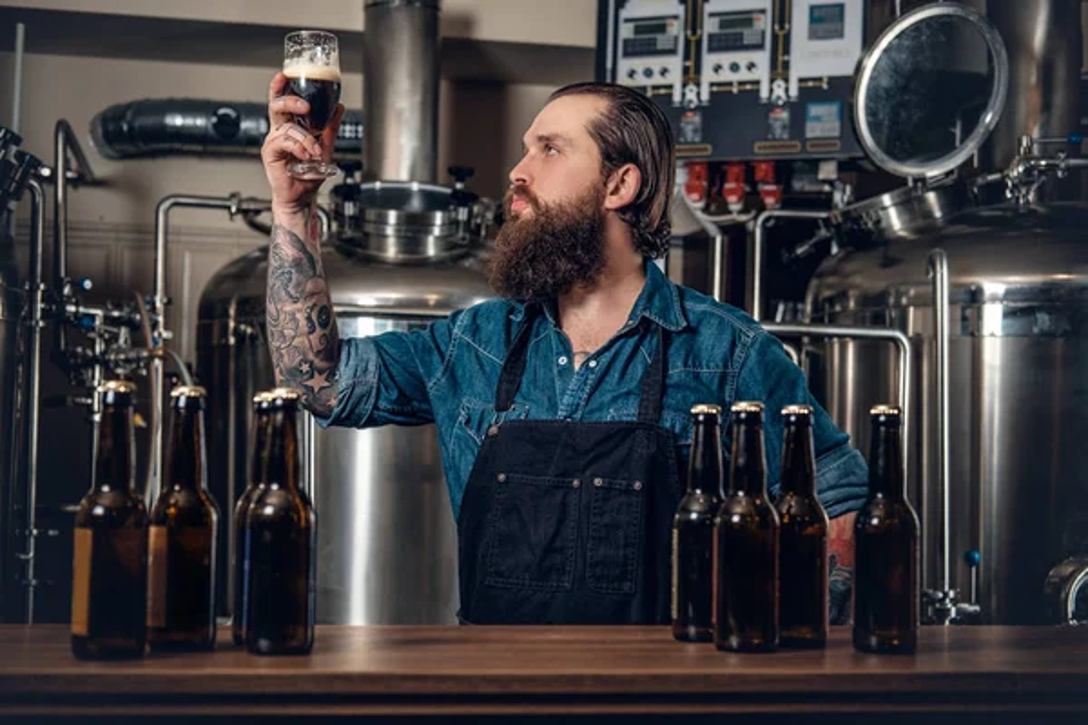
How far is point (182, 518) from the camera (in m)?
1.537
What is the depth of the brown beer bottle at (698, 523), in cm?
165.2
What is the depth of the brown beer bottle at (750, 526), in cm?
157.1
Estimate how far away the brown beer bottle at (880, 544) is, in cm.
162.5
